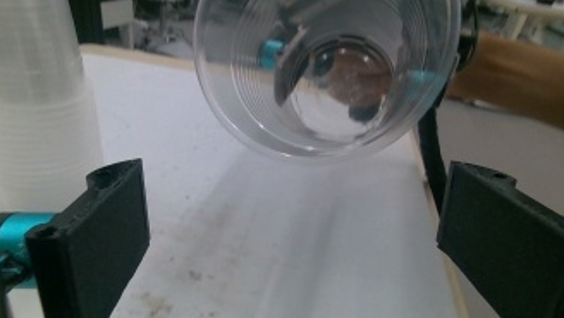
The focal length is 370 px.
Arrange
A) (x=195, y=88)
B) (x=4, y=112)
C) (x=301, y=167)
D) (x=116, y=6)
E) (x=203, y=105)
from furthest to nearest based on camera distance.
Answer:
(x=116, y=6)
(x=195, y=88)
(x=203, y=105)
(x=301, y=167)
(x=4, y=112)

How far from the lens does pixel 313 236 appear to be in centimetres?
28.0

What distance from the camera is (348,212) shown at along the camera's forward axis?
1.032 ft

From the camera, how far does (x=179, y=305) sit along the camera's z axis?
20.8 centimetres

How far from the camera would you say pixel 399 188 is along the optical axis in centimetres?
36.2

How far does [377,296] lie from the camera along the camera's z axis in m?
0.238

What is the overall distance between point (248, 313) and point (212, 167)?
0.532 feet

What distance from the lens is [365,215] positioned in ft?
1.028

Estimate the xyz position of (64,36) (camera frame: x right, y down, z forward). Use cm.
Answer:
(-12.7, -7.2, 21.4)

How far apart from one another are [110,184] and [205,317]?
0.143m

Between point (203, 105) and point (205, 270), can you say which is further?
point (203, 105)

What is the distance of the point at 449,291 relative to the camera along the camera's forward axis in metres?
0.253

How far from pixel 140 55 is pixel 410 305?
1.890ft

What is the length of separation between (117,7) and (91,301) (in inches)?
112.00

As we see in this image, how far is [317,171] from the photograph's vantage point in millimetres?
366

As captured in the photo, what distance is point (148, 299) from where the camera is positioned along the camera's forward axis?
20.7cm

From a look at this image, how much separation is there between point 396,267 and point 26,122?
0.254 meters

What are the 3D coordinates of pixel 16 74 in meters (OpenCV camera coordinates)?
(-0.146, -0.046, 0.197)

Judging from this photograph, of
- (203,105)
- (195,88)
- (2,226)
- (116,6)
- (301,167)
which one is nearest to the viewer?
(2,226)

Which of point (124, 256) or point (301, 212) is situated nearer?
point (124, 256)

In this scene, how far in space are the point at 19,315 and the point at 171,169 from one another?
168 millimetres

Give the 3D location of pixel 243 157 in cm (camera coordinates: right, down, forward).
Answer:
(-3.9, -0.1, 36.9)
